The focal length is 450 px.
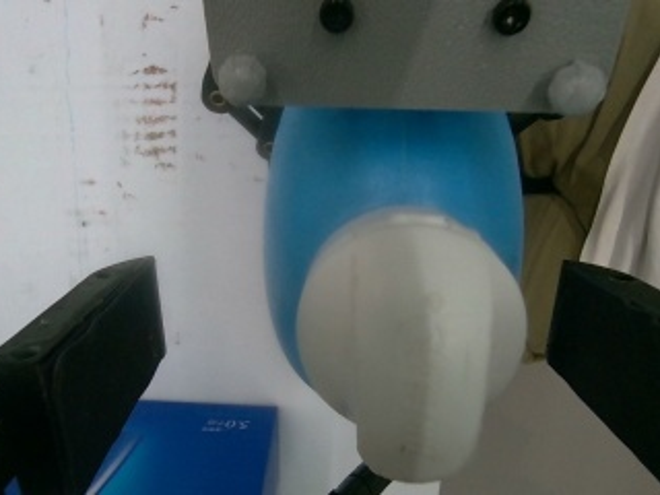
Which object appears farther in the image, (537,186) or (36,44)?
(537,186)

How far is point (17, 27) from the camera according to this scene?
29.9 cm

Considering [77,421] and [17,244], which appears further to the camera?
[17,244]

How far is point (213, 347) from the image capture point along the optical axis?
1.147 ft

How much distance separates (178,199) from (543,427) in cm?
111.8

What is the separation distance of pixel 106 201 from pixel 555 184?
43.8cm

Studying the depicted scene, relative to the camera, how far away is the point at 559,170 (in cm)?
47.0

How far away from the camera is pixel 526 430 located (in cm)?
111.4

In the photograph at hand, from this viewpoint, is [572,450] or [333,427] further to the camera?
[572,450]

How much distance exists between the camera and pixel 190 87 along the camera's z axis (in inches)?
12.21

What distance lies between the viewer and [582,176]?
44.8 cm

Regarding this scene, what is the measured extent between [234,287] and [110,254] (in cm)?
9.8

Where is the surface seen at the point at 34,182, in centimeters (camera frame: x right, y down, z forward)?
(-22.0, -4.8, 32.1)

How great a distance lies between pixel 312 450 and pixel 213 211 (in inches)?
8.33

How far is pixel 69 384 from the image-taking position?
0.062 m

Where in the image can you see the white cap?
(413, 349)

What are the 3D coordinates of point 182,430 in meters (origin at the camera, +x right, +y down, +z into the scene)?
(-0.109, 0.135, 0.324)

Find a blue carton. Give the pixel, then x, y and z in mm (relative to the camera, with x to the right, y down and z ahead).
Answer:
(182, 450), at (-102, 140, 303)

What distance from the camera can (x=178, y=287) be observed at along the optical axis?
1.113ft
